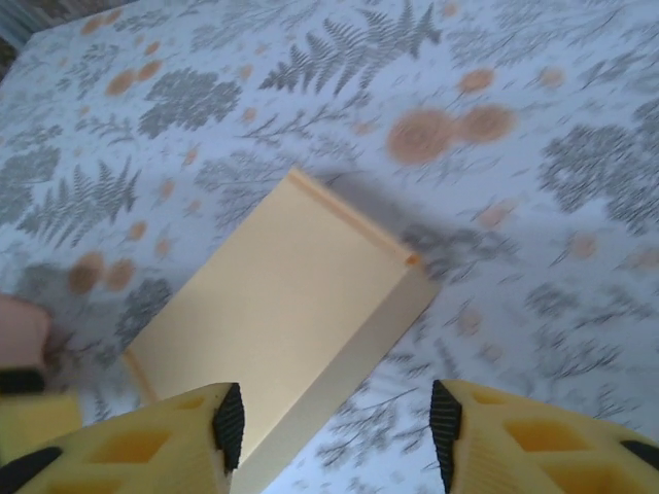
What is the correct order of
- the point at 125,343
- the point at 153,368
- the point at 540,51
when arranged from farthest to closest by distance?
the point at 125,343 > the point at 540,51 > the point at 153,368

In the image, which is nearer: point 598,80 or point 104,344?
point 598,80

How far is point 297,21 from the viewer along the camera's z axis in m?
0.377

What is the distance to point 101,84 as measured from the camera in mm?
468

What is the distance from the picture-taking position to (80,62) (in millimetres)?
515

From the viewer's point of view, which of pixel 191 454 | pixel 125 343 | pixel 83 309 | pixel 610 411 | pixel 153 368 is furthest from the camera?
pixel 83 309

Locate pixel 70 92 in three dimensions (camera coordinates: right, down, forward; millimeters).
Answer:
(-323, -190, 489)

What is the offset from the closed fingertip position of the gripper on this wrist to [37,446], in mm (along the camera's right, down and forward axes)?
(-104, 34, 45)

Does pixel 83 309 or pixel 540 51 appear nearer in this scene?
pixel 540 51

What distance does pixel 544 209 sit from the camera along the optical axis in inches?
8.64

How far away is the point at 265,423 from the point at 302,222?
10.3 centimetres

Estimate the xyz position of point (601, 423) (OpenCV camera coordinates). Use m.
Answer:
(0.046, 0.030, 0.068)

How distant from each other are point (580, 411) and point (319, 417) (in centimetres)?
12.1

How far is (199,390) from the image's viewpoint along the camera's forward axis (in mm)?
84

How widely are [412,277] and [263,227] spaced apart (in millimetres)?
91

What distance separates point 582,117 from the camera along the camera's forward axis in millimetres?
233

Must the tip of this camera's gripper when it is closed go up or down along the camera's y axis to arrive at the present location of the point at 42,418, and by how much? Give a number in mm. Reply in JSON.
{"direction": "down", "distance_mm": 27}

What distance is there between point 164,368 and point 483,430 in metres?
0.194

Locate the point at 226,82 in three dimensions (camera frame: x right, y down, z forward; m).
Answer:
(-0.101, -0.155, 0.378)

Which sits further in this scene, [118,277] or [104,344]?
[118,277]

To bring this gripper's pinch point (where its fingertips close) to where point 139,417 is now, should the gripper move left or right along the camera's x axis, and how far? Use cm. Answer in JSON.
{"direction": "left", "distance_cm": 3.6}

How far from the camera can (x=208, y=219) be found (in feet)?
1.017

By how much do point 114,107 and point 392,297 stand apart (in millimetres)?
402

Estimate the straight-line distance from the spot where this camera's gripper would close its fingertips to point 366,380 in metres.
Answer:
0.130

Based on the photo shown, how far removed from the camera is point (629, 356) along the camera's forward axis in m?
0.178

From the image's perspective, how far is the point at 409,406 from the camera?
0.665ft

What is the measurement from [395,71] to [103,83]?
14.22 inches
